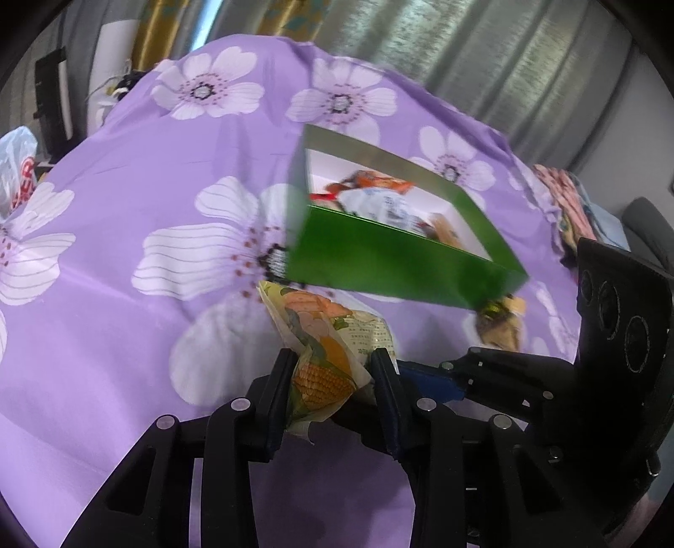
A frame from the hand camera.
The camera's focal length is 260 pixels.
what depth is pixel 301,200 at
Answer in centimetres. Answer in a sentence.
Along the camera's viewing axis, pixel 301,200 is 17.8cm out.

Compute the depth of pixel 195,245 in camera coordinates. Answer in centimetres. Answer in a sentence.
Pixel 195,245 appears at a camera distance of 18.3cm.

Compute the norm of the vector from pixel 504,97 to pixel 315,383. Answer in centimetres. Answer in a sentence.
The straight-line distance between pixel 504,97 and pixel 315,383 is 134.1cm.

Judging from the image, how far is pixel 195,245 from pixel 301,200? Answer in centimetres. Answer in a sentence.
Between pixel 195,245 and pixel 301,200, the distance is 9.1cm.

